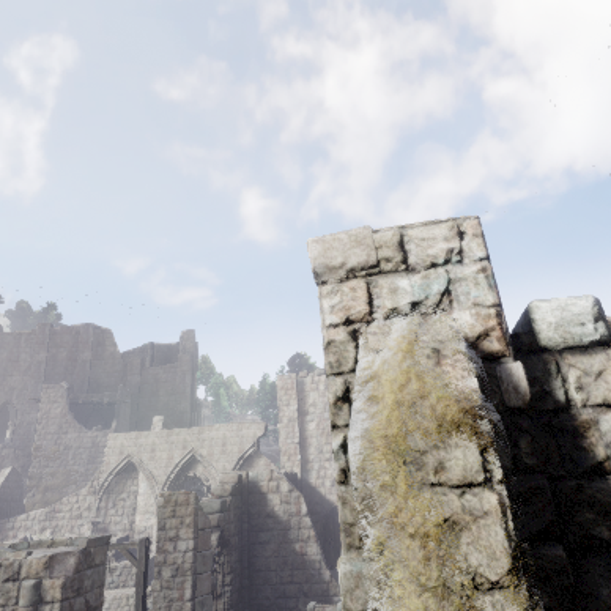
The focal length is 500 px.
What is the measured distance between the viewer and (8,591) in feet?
44.1

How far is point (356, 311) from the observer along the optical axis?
12.2 ft

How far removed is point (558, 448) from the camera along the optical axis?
3335mm

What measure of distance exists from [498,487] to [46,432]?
47619mm

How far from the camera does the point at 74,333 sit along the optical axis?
56.0 meters

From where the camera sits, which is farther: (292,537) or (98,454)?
(98,454)

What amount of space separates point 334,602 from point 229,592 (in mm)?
4087

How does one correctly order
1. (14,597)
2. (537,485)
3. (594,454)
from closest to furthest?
(537,485), (594,454), (14,597)

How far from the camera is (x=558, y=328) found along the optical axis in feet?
11.4

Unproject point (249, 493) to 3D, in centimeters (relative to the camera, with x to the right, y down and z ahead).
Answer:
(-229, 799, 2277)

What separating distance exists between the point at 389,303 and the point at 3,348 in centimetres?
6021

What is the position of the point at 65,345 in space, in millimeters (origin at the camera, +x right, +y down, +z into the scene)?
(-25019, 3996, 55534)

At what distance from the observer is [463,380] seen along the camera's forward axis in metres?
2.84

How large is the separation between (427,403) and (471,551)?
2.21 ft

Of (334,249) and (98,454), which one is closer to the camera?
(334,249)

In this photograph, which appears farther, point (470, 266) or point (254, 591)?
point (254, 591)

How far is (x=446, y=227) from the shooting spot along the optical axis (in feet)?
12.2

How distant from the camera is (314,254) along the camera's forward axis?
13.0ft

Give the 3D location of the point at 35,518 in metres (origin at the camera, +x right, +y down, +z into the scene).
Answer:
(-15.97, 12.59, 32.70)

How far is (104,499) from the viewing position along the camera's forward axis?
3337 cm

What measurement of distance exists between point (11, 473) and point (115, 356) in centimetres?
2011

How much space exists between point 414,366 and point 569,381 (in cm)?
136

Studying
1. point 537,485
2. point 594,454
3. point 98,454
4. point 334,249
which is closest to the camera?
point 537,485
